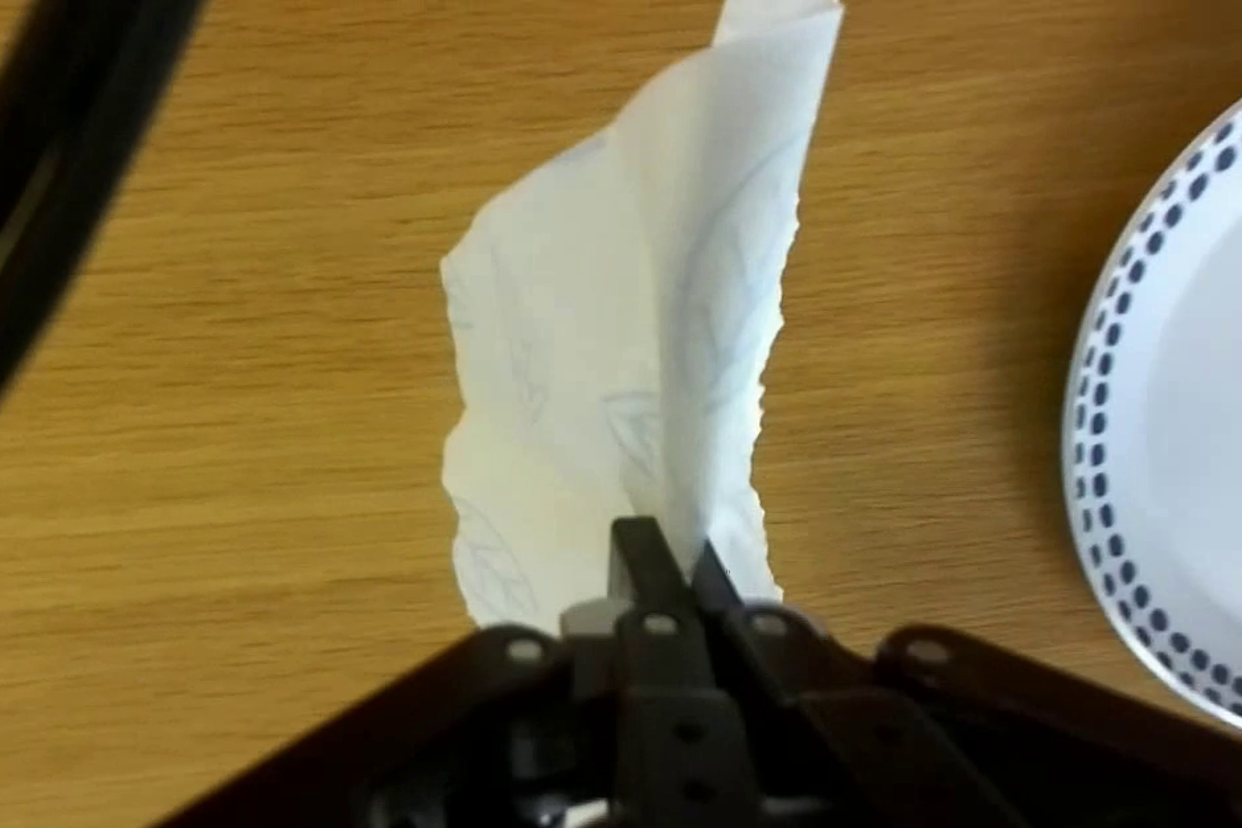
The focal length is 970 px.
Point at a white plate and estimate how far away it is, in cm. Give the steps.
Location: (1189, 408)
Edge pixels: (1189, 146), (1189, 700)
Size in the image = 700 - 146 = 554 px
Actual size ≈ 20.1 cm
Depth = focal length × actual size / size in the image = 970 × 20.1 / 554 = 35.2 cm
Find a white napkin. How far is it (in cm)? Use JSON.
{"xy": [613, 266], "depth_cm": 15.9}
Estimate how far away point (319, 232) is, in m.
0.330
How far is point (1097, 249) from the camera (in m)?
0.352
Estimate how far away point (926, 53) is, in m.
0.335
